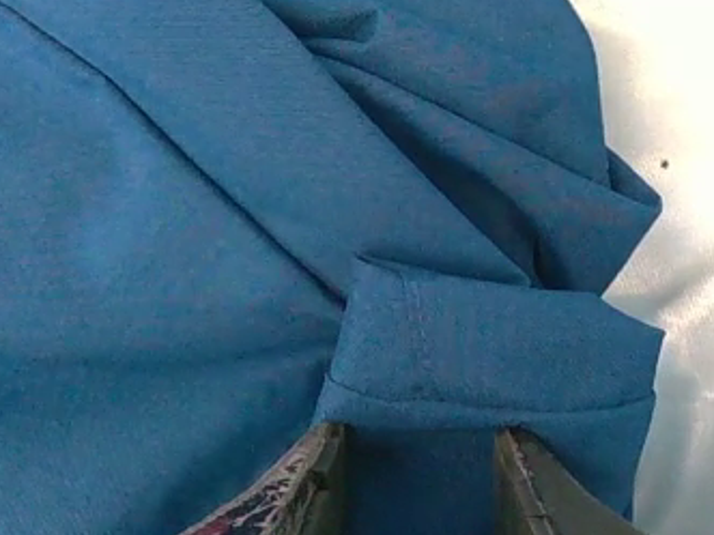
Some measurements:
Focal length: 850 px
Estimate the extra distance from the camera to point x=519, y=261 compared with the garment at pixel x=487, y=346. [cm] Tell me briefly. Around 2.2 centimeters deeper.
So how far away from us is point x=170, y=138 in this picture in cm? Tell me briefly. About 15.0 centimeters.
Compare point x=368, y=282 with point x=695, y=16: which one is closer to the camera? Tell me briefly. It's point x=368, y=282.
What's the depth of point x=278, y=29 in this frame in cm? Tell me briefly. That's 14.2 centimeters.
